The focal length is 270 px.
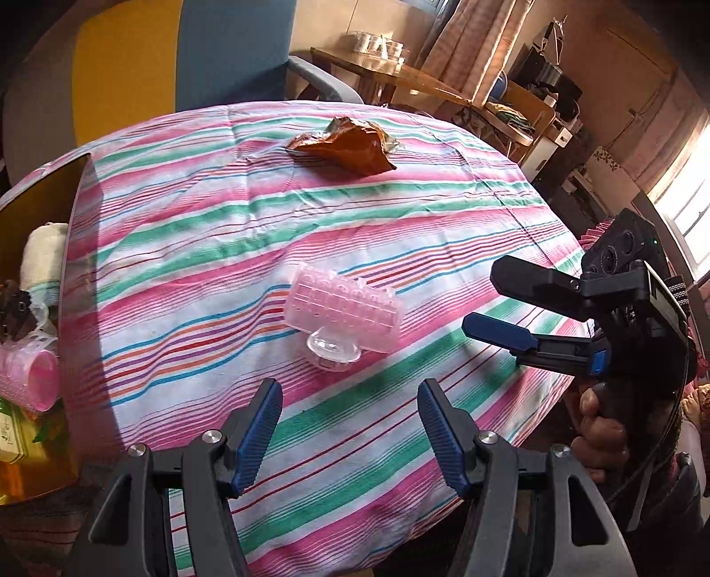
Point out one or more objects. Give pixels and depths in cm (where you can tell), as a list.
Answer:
- orange snack packet (344,149): 25.2 cm
- striped tablecloth (311,213): 22.4 cm
- container (66,187)
- rolled towel (44,258)

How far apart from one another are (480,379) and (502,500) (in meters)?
0.145

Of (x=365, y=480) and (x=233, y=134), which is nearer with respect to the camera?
(x=365, y=480)

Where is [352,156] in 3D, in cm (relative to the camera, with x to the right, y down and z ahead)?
(0.3, -16.3, 25.7)

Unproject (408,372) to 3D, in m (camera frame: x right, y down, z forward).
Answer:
(0.038, 0.040, 0.170)

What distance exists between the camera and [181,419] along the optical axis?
0.391 feet

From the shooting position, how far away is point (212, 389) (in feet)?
0.439

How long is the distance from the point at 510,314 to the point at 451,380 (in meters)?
0.105

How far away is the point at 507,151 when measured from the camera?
4.509ft

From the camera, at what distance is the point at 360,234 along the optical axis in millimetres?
225

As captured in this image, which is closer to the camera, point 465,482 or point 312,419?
point 465,482

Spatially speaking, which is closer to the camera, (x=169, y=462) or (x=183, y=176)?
(x=169, y=462)

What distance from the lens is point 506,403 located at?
0.578 ft

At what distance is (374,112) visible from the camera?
1.315 feet

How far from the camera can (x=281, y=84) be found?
665mm

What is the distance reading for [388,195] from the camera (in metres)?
0.270

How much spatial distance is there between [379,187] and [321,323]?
19.7 cm

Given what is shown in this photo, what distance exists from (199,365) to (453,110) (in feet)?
4.141
